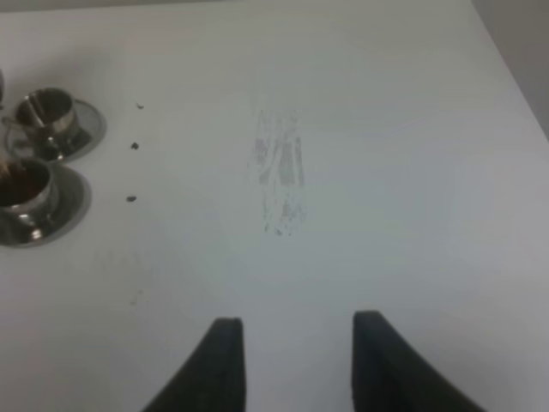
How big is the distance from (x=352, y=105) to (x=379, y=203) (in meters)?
0.138

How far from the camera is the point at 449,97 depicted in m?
0.558

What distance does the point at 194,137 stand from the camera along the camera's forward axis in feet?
1.723

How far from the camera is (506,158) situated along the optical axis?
499 millimetres

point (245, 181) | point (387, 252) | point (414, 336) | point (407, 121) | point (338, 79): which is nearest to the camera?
point (414, 336)

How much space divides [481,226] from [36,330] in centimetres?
37.1

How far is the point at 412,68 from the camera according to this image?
23.31 inches

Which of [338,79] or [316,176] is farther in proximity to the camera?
[338,79]

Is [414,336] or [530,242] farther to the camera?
[530,242]

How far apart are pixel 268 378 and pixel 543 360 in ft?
0.647

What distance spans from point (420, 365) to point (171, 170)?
43.1cm

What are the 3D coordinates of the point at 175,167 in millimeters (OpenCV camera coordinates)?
(-94, -41, 500)

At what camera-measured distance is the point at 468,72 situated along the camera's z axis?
58.4 cm

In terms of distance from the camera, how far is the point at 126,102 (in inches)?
22.11

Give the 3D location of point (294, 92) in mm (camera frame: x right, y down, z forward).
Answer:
(24, -129, 569)

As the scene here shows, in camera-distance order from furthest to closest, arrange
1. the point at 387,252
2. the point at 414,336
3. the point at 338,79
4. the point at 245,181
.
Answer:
the point at 338,79 > the point at 245,181 > the point at 387,252 > the point at 414,336

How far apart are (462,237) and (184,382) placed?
0.397 m

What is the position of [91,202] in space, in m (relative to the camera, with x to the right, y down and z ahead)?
(-0.165, -0.007, 0.474)

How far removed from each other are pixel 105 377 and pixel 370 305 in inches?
7.97

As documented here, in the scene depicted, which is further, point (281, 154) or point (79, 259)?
point (281, 154)

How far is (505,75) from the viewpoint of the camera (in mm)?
578

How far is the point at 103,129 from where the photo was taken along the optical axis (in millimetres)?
532

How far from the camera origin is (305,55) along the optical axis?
2.005ft
